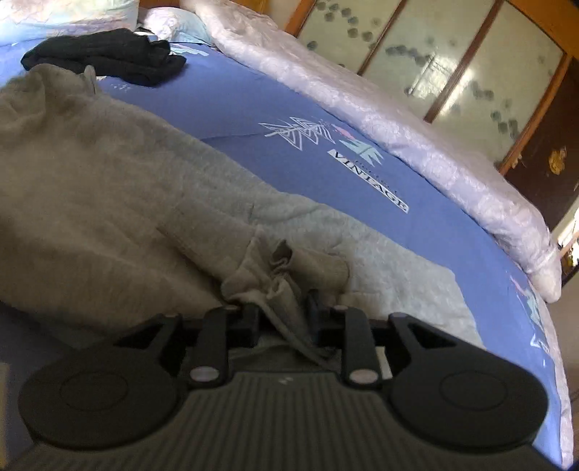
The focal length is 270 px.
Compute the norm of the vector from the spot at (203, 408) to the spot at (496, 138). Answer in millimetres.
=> approximately 2228 mm
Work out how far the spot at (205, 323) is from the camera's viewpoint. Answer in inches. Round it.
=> approximately 3 in
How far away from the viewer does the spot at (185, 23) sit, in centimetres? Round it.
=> approximately 64 cm
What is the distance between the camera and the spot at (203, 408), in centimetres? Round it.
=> approximately 4 cm
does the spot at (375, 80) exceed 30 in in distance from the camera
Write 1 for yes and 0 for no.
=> 1
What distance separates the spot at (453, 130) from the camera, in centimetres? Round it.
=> approximately 163 cm
